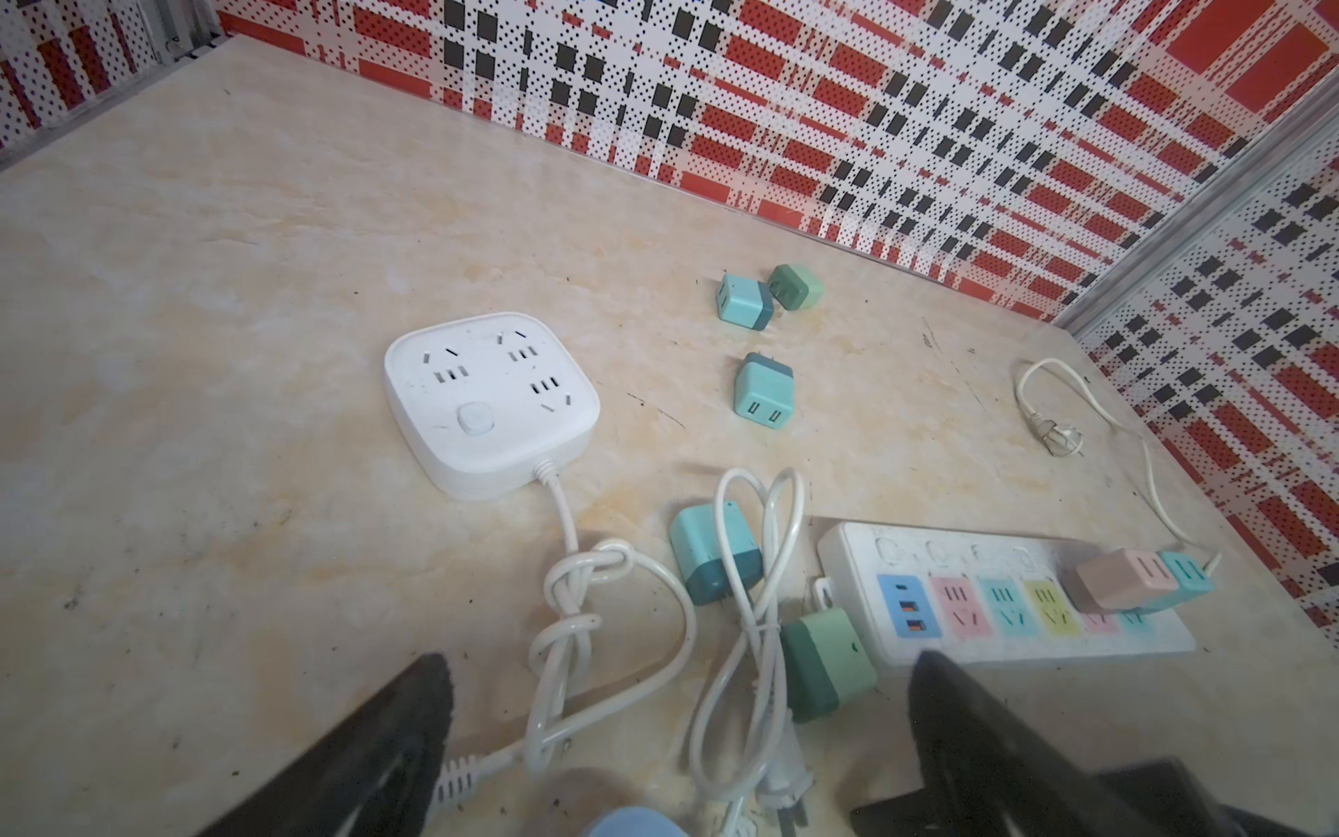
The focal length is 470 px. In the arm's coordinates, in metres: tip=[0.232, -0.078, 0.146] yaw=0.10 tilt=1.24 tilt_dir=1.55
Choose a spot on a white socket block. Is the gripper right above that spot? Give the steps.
White socket block: pixel (495, 402)
Going straight down, the gripper lands at: (557, 789)
Gap right in the picture ≈ -0.064 m
Gap up in the picture ≈ 0.150 m
Picture right, in the arm's axes = (cos(yaw), sin(yaw)) = (cos(0.10), sin(0.10)) = (0.995, 0.100)
Picture up, in the arm's axes = (-sin(yaw), cos(yaw)) = (-0.100, 0.995)
Move = gap right * picture right + gap up * picture up = -0.064 * (0.995, 0.100) + 0.150 * (-0.100, 0.995) = (-0.079, 0.143) m
Target = tip + move = (0.232, -0.078) + (-0.079, 0.143) = (0.153, 0.065) m
Length of the move = sqrt((-0.079)^2 + 0.143^2) = 0.163 m
Lined up (within 0.02 m)? 0.163 >= 0.02, so no
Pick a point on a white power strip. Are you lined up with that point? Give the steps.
White power strip: pixel (964, 594)
Going straight down, the gripper lands at: (557, 789)
Gap right in the picture ≈ 0.232 m
Gap up in the picture ≈ 0.095 m
Picture right, in the arm's axes = (cos(yaw), sin(yaw)) = (cos(0.10), sin(0.10)) = (0.995, 0.100)
Picture up, in the arm's axes = (-sin(yaw), cos(yaw)) = (-0.100, 0.995)
Move = gap right * picture right + gap up * picture up = 0.232 * (0.995, 0.100) + 0.095 * (-0.100, 0.995) = (0.221, 0.118) m
Target = tip + move = (0.232, -0.078) + (0.221, 0.118) = (0.453, 0.040) m
Length of the move = sqrt(0.221^2 + 0.118^2) = 0.251 m
Lined up (within 0.02 m)? 0.251 >= 0.02, so no
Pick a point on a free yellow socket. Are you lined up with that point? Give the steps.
Free yellow socket: pixel (1062, 623)
Going straight down, the gripper lands at: (557, 789)
Gap right in the picture ≈ 0.311 m
Gap up in the picture ≈ 0.088 m
Picture right, in the arm's axes = (cos(yaw), sin(yaw)) = (cos(0.10), sin(0.10)) = (0.995, 0.100)
Picture up, in the arm's axes = (-sin(yaw), cos(yaw)) = (-0.100, 0.995)
Move = gap right * picture right + gap up * picture up = 0.311 * (0.995, 0.100) + 0.088 * (-0.100, 0.995) = (0.301, 0.119) m
Target = tip + move = (0.232, -0.078) + (0.301, 0.119) = (0.533, 0.041) m
Length of the move = sqrt(0.301^2 + 0.119^2) = 0.324 m
Lined up (within 0.02 m)? 0.324 >= 0.02, so no
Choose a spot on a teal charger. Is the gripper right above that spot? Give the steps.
Teal charger: pixel (694, 545)
Going straight down, the gripper lands at: (557, 789)
Gap right in the picture ≈ 0.053 m
Gap up in the picture ≈ 0.097 m
Picture right, in the arm's axes = (cos(yaw), sin(yaw)) = (cos(0.10), sin(0.10)) = (0.995, 0.100)
Picture up, in the arm's axes = (-sin(yaw), cos(yaw)) = (-0.100, 0.995)
Move = gap right * picture right + gap up * picture up = 0.053 * (0.995, 0.100) + 0.097 * (-0.100, 0.995) = (0.043, 0.102) m
Target = tip + move = (0.232, -0.078) + (0.043, 0.102) = (0.275, 0.024) m
Length of the move = sqrt(0.043^2 + 0.102^2) = 0.111 m
Lined up (within 0.02 m)? 0.111 >= 0.02, so no
